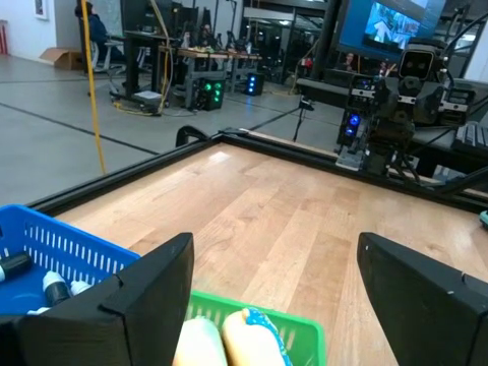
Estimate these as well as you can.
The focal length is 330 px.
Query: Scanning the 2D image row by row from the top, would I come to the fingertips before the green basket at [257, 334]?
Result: yes
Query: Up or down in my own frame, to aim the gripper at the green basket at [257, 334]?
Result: down
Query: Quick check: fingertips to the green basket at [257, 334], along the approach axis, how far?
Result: ~48 mm
